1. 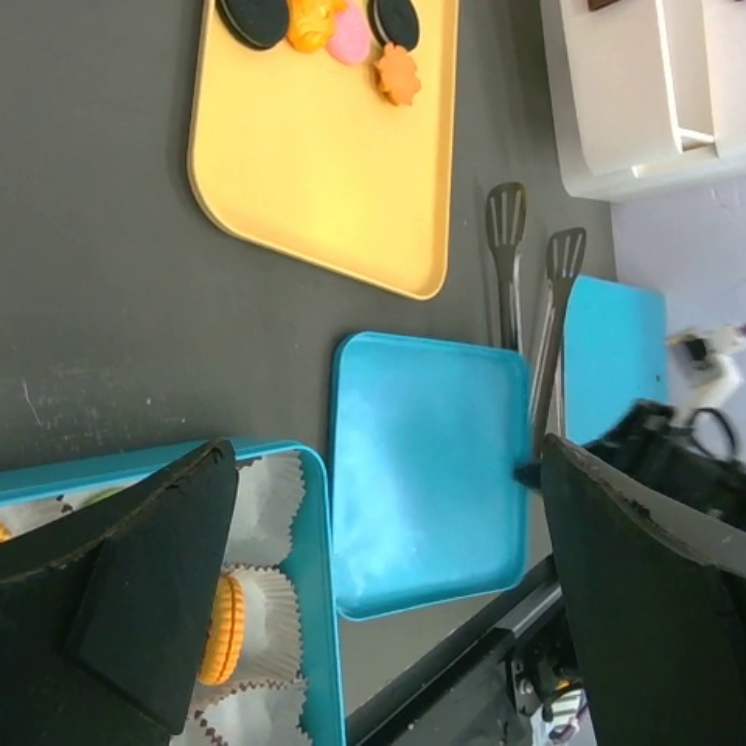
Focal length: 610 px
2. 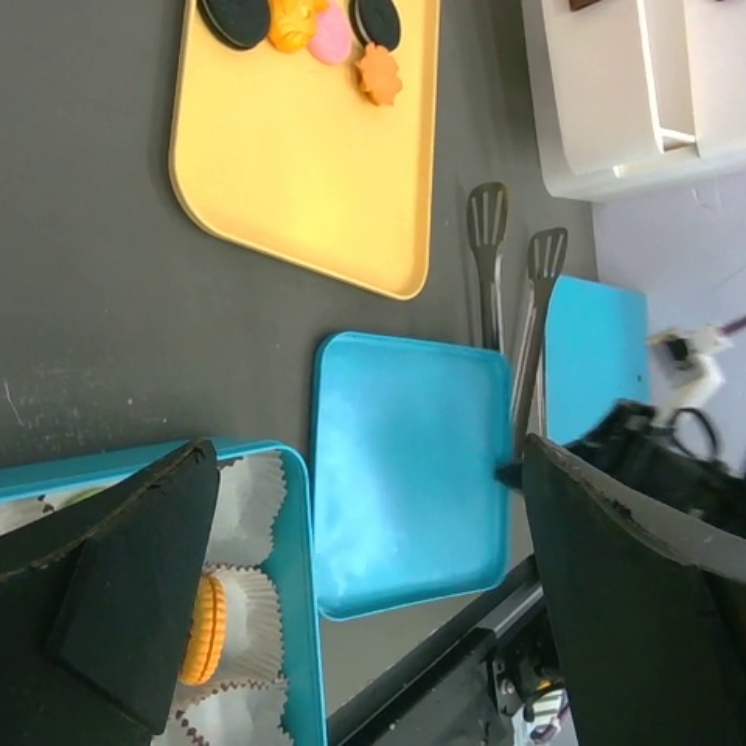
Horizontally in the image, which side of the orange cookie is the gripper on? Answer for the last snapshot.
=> right
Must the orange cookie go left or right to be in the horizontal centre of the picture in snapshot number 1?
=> right
